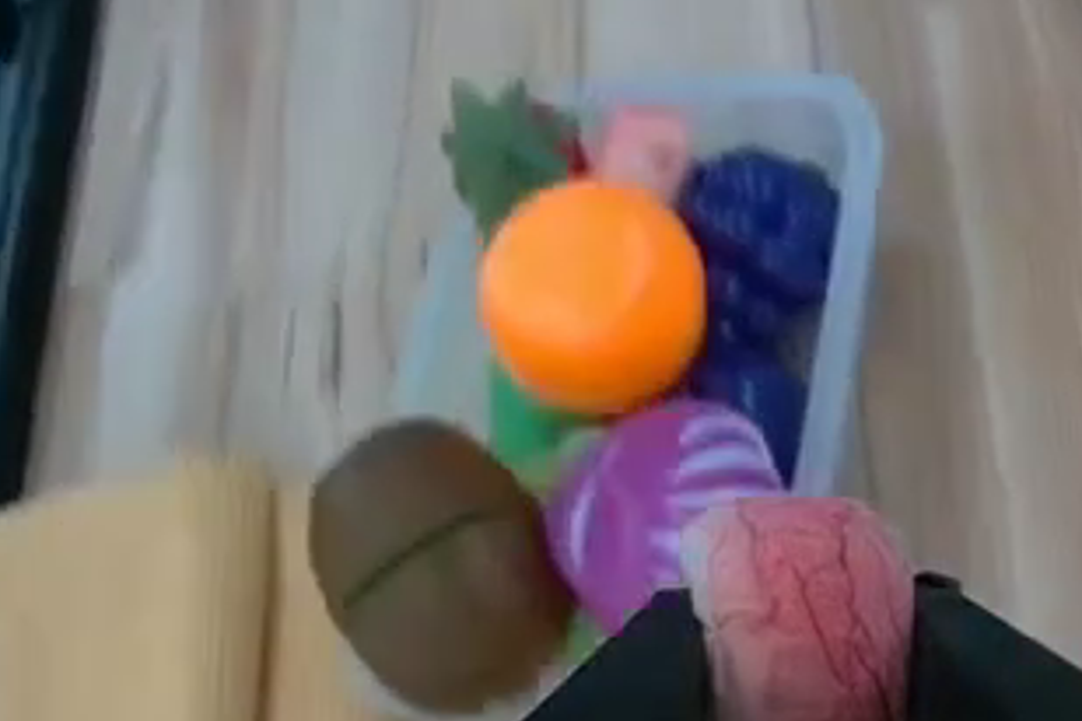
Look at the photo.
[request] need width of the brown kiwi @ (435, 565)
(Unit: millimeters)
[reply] 46 mm
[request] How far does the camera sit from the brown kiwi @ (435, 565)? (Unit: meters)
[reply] 0.227 m
